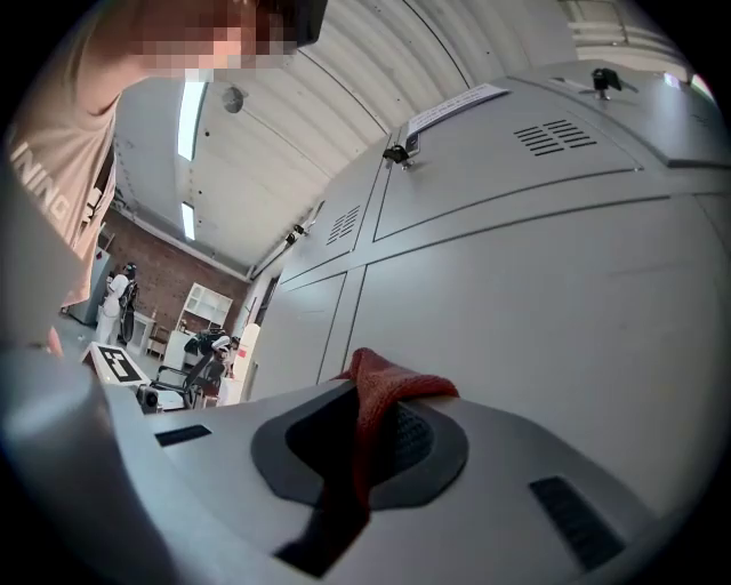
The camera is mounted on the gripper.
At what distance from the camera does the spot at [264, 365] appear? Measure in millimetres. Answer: 263 mm.
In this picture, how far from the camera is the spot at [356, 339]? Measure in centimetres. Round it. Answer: 14 cm.
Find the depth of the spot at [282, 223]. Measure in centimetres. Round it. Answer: 238 cm.
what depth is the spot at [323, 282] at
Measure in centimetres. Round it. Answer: 23 cm.
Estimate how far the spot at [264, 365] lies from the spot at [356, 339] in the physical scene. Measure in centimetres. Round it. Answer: 23 cm.
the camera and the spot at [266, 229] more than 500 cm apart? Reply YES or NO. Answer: NO.
